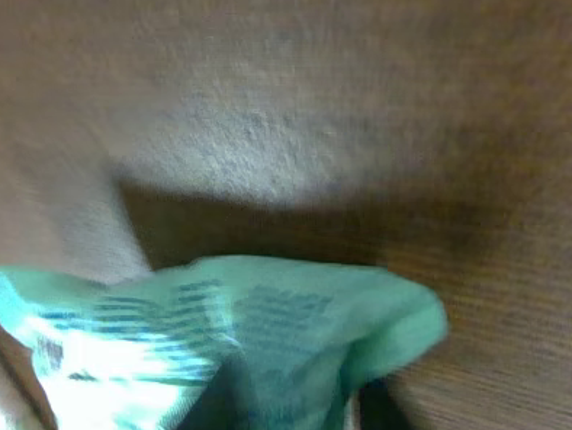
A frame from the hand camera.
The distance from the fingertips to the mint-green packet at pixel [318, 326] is 2.2 centimeters.
